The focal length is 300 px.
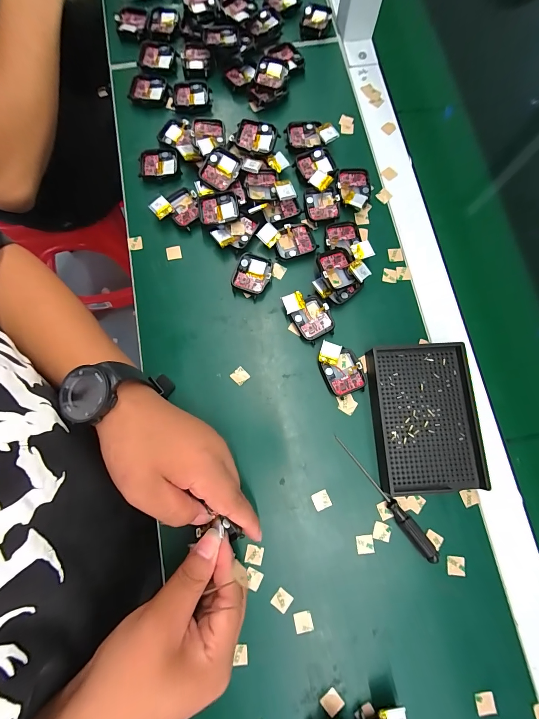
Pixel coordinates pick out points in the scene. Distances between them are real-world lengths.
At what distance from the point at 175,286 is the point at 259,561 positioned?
0.28 m

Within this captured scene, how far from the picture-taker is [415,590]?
26.1cm

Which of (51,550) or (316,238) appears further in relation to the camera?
(316,238)

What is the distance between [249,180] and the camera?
333mm

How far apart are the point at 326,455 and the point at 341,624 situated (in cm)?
14.2

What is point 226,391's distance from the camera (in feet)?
0.99

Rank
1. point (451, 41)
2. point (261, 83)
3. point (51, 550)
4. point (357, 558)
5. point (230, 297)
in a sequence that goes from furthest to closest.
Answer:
point (451, 41) > point (261, 83) > point (230, 297) > point (357, 558) > point (51, 550)

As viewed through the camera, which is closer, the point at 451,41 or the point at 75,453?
the point at 75,453

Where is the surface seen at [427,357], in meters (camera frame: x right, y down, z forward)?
(0.156, -0.002, 0.292)

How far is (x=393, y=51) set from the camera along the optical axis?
22.26 inches

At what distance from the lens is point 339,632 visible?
253 millimetres

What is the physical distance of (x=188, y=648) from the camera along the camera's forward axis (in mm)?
190

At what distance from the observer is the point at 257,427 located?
0.963 feet

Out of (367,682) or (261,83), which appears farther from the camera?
(261,83)

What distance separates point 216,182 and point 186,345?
0.18 meters

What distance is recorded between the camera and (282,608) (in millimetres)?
257

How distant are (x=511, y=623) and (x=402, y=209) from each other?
16.84 inches

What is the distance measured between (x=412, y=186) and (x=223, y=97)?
25.9cm

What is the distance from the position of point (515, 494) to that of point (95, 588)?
39.1 centimetres

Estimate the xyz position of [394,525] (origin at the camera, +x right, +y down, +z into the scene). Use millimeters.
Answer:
(117, 153, 271)

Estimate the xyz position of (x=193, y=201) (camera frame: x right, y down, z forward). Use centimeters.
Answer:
(-8.3, -17.5, 33.7)

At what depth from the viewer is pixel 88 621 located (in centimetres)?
23.0

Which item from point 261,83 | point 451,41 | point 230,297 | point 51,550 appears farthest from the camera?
point 451,41
